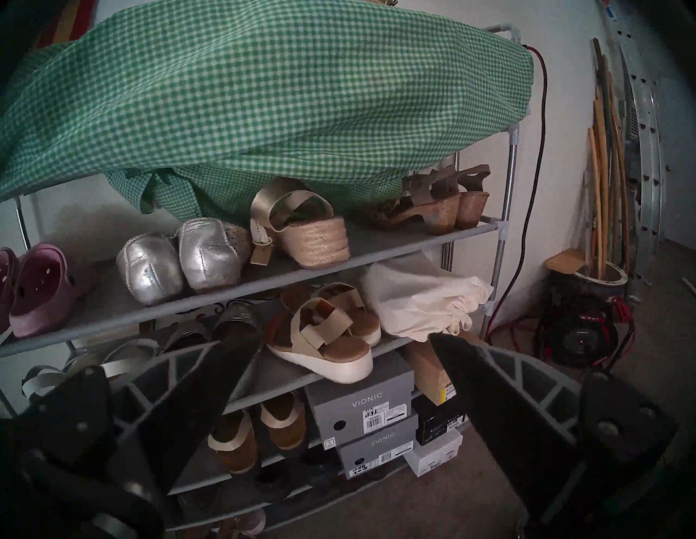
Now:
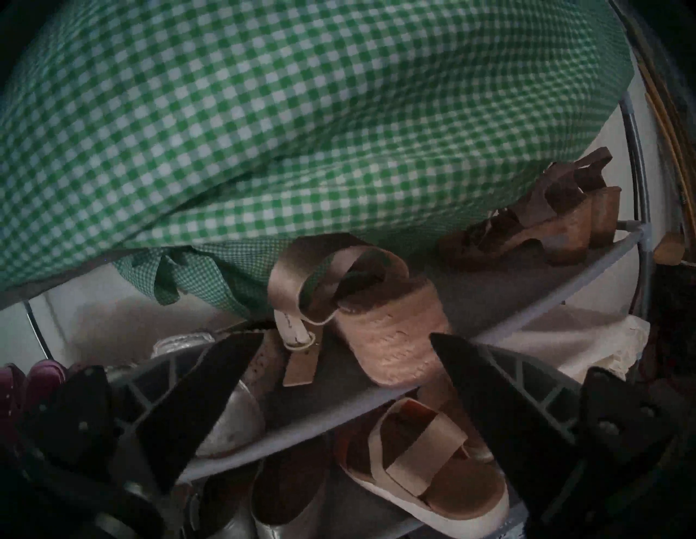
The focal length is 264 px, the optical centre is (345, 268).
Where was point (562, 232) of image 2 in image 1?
[436, 213]
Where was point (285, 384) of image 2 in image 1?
[251, 262]
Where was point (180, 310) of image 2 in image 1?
[152, 221]
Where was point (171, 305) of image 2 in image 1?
[146, 215]
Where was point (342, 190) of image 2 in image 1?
[307, 162]
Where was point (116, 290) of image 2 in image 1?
[100, 196]
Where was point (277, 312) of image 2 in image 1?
[252, 220]
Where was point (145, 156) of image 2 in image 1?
[235, 129]
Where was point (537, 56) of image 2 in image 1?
[411, 116]
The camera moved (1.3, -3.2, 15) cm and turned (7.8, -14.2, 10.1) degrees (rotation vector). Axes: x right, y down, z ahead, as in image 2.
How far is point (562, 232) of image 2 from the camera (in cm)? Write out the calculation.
In image 1: (436, 213)
Lens distortion: too large to triangulate
Depth ≈ 25.3 cm
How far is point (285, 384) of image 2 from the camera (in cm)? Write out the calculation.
In image 1: (251, 262)
Lens distortion: small
Corrected for the turn = (251, 262) rotated by (-7.8, 14.2, -10.1) degrees = (323, 308)
Disparity in y = 308 - 384 = -76 px
Pixels from centre = 308 - 268 = 40 px
Depth = (focal length × move down - pixels from centre × move ahead) / disparity = (264 × (-3.2) - 40 × 15) / (-76) = (-844.8 - 600) / (-76) = -1444.8 / (-76) = 19.0 cm
